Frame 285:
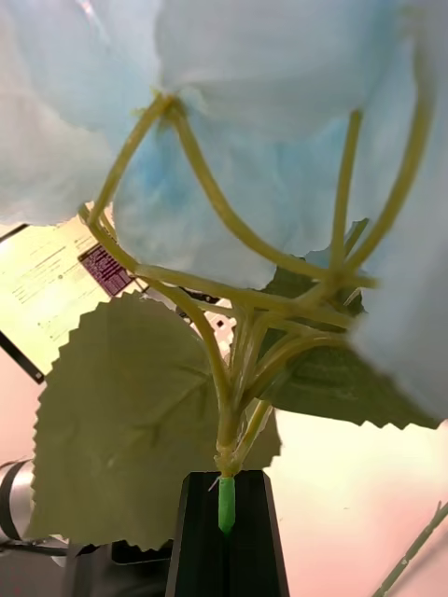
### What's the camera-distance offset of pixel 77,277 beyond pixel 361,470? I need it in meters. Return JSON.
{"result_m": 1.48}

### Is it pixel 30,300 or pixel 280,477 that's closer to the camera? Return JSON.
{"result": "pixel 280,477"}

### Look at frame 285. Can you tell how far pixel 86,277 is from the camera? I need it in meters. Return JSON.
{"result_m": 1.91}

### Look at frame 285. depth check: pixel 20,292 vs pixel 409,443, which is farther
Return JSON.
{"result": "pixel 20,292"}

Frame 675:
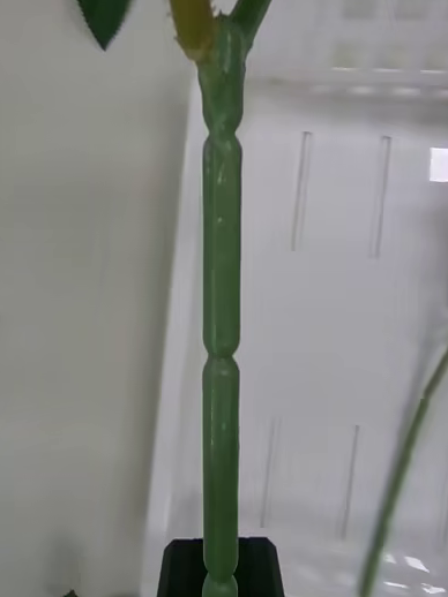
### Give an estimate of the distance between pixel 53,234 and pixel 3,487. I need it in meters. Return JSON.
{"result_m": 0.19}

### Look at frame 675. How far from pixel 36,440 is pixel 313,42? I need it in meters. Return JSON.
{"result_m": 0.32}

